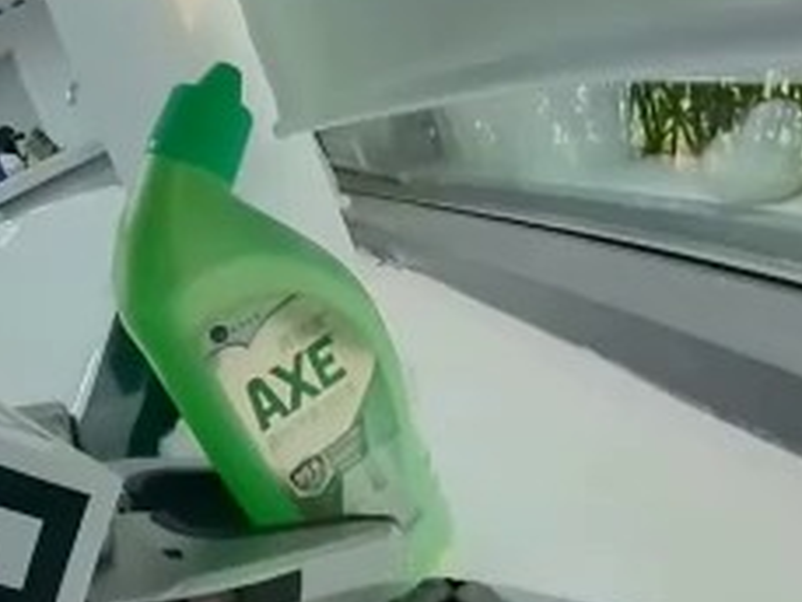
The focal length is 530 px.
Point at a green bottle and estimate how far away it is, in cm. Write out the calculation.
Position in the image: (278, 362)
Edge pixels: (178, 403), (366, 293)
Size in the image = sqrt((366 - 178)^2 + (403 - 293)^2) = 218 px
Real size ≈ 7.7 cm
Distance = focal length * real size / size in the image = 530 * 7.7 / 218 = 18.7 cm
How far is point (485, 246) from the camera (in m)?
0.472
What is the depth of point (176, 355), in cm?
15.9
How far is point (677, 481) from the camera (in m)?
0.250
